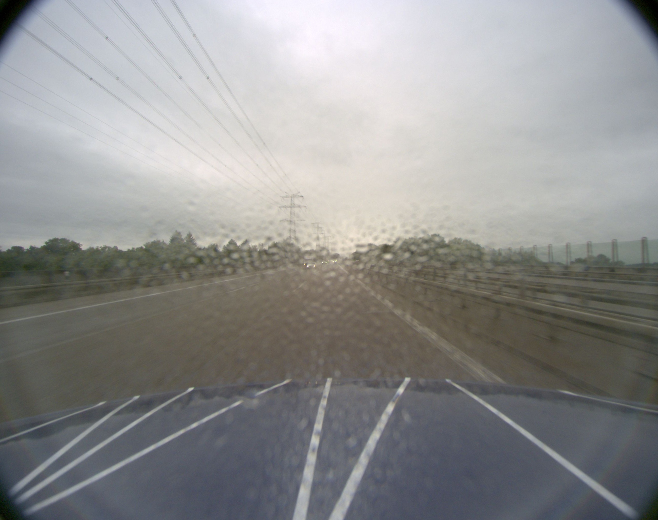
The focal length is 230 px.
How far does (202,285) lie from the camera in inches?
696

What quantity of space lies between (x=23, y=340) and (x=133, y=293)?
32.6ft

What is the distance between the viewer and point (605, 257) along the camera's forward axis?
69.9 ft

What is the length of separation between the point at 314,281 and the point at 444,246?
63.5 meters

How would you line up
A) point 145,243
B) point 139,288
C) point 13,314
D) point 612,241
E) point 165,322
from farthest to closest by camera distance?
1. point 145,243
2. point 612,241
3. point 139,288
4. point 13,314
5. point 165,322

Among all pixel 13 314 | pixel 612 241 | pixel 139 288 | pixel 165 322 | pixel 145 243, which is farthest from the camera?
pixel 145 243

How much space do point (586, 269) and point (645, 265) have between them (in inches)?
163

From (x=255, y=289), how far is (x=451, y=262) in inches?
1811

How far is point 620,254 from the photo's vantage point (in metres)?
20.4

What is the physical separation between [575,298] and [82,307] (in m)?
17.0

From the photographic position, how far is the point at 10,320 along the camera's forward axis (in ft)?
25.4

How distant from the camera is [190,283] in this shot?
20.4 m

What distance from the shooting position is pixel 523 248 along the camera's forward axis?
30771mm

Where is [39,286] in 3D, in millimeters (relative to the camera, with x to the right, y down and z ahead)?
(-15285, 1274, 12136)

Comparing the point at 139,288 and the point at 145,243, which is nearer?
the point at 139,288

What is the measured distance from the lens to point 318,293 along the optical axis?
39.0ft

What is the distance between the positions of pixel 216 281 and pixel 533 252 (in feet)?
121

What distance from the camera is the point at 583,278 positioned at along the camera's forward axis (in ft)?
72.1

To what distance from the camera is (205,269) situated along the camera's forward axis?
28048 mm

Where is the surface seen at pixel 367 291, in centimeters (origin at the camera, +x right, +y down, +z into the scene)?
(199, 151, 1219)

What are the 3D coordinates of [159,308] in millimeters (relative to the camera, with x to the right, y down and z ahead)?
(-6760, 1820, 9135)

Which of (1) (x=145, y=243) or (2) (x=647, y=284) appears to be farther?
(1) (x=145, y=243)
